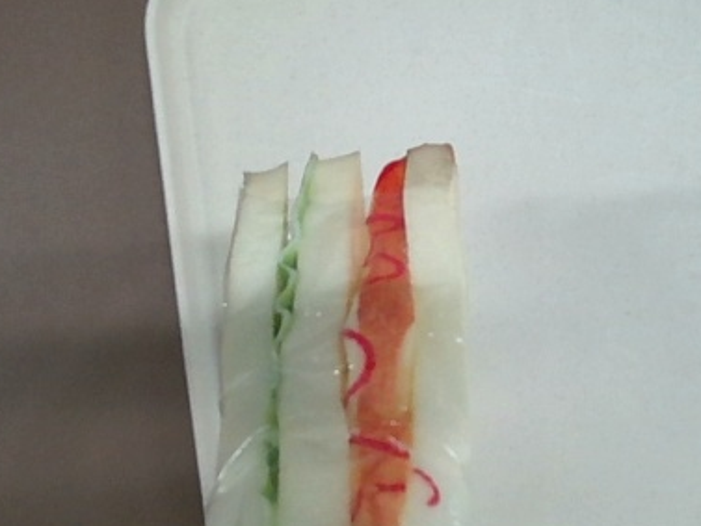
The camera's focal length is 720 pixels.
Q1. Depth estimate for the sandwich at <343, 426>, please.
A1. I'd estimate 135 mm.

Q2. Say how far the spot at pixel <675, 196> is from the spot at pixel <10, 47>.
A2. It's about 248 mm.

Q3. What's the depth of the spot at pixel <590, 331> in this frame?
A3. 262 mm from the camera.

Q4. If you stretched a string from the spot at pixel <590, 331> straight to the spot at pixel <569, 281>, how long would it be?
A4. Somewhere around 20 mm.

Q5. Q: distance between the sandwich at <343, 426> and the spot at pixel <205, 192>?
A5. Roughly 153 mm in a straight line.

